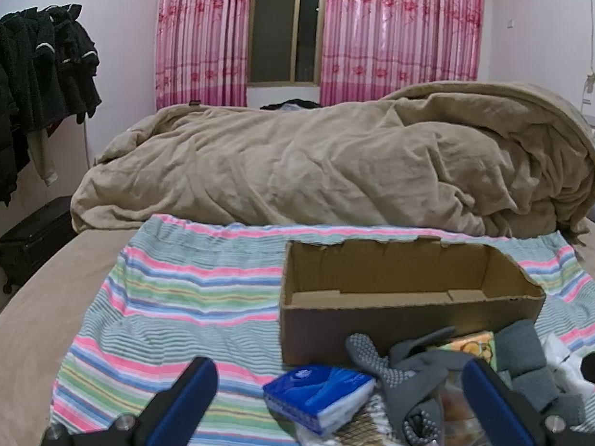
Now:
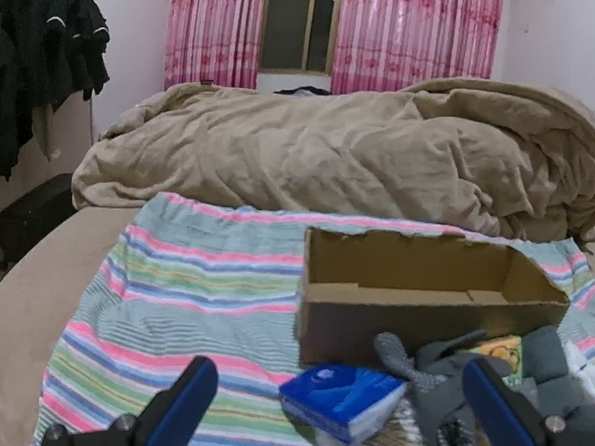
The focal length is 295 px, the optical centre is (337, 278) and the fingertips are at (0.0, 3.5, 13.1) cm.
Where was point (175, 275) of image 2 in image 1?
[171, 291]
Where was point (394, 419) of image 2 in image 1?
[365, 413]
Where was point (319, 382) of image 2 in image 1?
[297, 381]
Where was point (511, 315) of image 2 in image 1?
[482, 311]
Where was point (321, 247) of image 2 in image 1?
[302, 258]
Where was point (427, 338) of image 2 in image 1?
[399, 337]
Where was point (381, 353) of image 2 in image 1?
[352, 353]
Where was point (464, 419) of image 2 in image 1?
[428, 411]
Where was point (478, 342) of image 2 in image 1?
[449, 338]
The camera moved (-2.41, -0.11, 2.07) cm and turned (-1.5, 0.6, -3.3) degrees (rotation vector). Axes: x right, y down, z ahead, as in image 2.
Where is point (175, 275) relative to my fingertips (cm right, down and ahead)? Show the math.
Match in image 1: (171, 291)
Lens distortion: too large to triangulate
Estimated depth ≈ 31.4 cm
Right of the camera ≈ -19.3 cm
Down from the camera ≈ -0.4 cm
From the fingertips = (right, down, depth) − fingertips = (-19.3, -0.4, 31.4) − (0.0, 3.5, 13.1) = (-19.3, -3.9, 18.3) cm
Between the fingers? no
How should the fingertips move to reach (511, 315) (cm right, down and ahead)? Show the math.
Match in image 1: (482, 311)
Lens distortion: too large to triangulate
Estimated depth ≈ 21.6 cm
Right of the camera ≈ 14.7 cm
Down from the camera ≈ 3.1 cm
From the fingertips = (right, down, depth) − fingertips = (14.7, 3.1, 21.6) − (0.0, 3.5, 13.1) = (14.7, -0.4, 8.5) cm
Between the fingers? no
